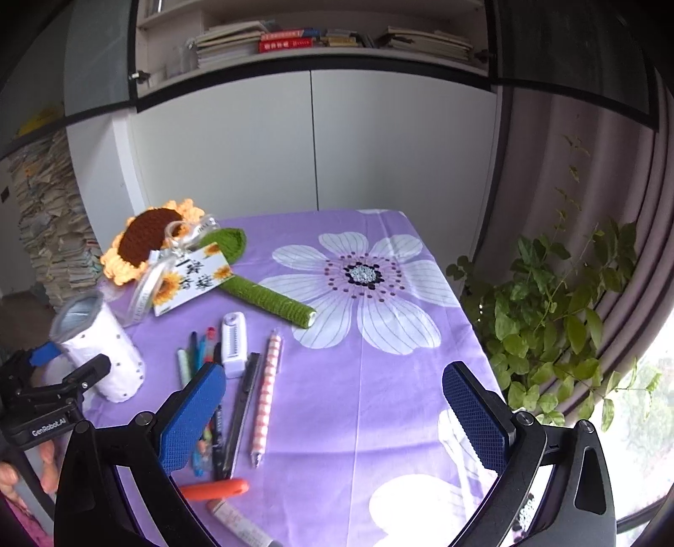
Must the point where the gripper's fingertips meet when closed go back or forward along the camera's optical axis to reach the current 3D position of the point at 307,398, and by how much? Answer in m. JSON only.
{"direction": "forward", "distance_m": 0.073}

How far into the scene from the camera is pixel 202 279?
0.286 m

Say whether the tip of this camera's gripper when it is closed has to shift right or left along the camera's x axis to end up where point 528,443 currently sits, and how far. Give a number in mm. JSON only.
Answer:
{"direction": "right", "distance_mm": 56}

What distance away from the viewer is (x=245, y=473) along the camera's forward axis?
0.149 m

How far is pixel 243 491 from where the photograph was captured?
0.420 feet

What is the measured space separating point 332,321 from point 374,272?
0.324 ft

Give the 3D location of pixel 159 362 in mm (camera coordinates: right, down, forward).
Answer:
(-186, 79, 223)

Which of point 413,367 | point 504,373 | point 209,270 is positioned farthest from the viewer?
point 504,373

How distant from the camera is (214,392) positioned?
0.099m

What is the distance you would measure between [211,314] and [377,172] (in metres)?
0.558

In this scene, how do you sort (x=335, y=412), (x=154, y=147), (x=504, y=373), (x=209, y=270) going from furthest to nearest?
1. (x=154, y=147)
2. (x=504, y=373)
3. (x=209, y=270)
4. (x=335, y=412)

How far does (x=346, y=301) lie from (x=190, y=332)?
0.183 metres

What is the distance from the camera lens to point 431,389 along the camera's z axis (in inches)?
7.97

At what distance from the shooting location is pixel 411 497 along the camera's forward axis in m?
0.132

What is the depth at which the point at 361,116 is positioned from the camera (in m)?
0.536

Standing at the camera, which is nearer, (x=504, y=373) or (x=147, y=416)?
(x=147, y=416)

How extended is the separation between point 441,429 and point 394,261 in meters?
0.234

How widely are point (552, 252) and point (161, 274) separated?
63.7cm

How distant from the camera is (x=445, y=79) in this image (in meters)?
0.470

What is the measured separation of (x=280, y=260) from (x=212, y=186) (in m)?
0.438

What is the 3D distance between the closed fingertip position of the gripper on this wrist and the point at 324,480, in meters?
0.103

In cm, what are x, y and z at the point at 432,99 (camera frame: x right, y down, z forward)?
(25.0, -48.5, 50.1)

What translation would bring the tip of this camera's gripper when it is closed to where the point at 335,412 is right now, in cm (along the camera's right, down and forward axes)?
(0.0, 6.3, 6.3)

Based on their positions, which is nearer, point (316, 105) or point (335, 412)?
point (335, 412)

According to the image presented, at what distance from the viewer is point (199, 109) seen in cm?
47.5

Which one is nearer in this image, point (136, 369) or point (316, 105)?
point (136, 369)

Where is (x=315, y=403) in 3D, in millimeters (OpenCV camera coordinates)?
(-16, 95, 199)
